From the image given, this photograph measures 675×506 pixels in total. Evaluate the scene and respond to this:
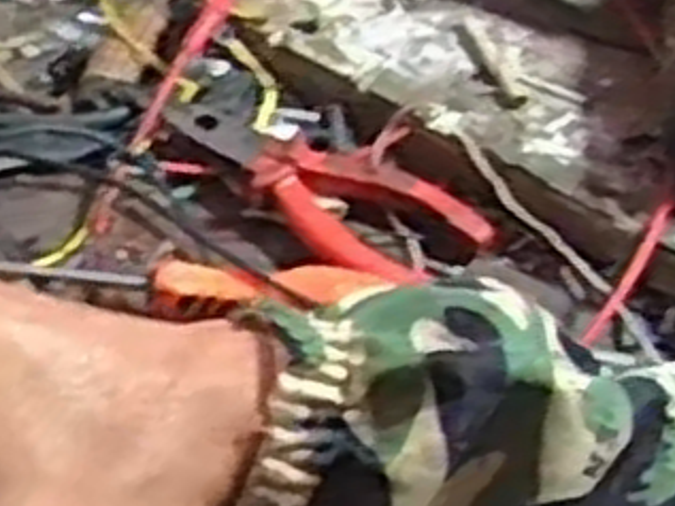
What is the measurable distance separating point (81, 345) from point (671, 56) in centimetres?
32.2

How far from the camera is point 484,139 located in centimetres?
56.4

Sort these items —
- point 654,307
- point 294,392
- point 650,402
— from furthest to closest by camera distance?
point 654,307
point 650,402
point 294,392

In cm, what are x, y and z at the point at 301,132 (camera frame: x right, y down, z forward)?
(-1.4, -4.7, 59.6)

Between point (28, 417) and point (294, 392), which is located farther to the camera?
point (294, 392)

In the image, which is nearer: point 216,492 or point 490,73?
point 216,492

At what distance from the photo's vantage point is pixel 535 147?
57.0cm

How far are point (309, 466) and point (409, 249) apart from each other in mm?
239

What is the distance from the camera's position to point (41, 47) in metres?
0.615

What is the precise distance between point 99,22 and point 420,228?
168 millimetres

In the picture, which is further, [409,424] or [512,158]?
[512,158]

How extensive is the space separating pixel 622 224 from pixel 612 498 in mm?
195

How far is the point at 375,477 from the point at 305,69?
304mm

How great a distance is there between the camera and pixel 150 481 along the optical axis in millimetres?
310

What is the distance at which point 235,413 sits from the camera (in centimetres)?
32.4

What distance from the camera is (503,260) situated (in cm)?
56.4

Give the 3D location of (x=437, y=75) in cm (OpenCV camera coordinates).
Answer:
(3.9, -7.0, 60.0)

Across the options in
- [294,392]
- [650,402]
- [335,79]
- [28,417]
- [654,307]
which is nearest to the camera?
[28,417]

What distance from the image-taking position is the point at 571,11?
2.115 ft

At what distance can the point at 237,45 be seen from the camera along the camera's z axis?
61.8 cm

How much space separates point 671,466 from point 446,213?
0.204 meters

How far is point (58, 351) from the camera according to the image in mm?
311

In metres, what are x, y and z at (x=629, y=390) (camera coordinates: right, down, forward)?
(0.070, 0.033, 0.372)
